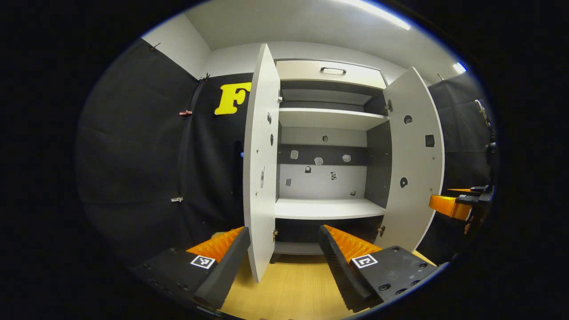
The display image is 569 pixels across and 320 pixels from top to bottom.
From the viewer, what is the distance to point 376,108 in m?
0.50

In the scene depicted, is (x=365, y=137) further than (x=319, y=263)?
Yes

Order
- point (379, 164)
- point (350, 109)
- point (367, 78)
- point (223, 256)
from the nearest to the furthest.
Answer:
1. point (223, 256)
2. point (367, 78)
3. point (379, 164)
4. point (350, 109)

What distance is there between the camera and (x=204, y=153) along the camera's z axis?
0.80 m

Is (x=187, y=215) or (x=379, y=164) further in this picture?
(x=187, y=215)

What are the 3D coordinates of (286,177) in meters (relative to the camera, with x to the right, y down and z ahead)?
(0.017, 0.089, 0.704)

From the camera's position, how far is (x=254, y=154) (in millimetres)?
263

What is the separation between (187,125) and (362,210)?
114.2 centimetres

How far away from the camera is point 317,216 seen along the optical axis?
1.515ft

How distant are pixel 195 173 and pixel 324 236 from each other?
0.91 meters

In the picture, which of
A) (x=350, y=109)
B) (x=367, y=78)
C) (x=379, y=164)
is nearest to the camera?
(x=367, y=78)

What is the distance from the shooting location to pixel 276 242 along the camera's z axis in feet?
1.79

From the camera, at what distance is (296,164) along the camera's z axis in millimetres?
702

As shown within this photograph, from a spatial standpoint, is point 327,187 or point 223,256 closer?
point 223,256

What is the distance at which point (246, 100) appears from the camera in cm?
79.5

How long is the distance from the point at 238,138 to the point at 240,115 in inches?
6.65

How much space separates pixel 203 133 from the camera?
798 millimetres

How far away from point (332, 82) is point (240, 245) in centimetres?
60.3

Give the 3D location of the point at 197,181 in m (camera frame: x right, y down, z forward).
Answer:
(-0.556, 0.145, 0.794)

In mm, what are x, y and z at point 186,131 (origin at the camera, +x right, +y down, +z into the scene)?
(-662, -236, 784)

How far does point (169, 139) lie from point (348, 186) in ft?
3.68

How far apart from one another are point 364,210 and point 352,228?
23.6 centimetres

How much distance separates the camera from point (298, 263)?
1.550 feet
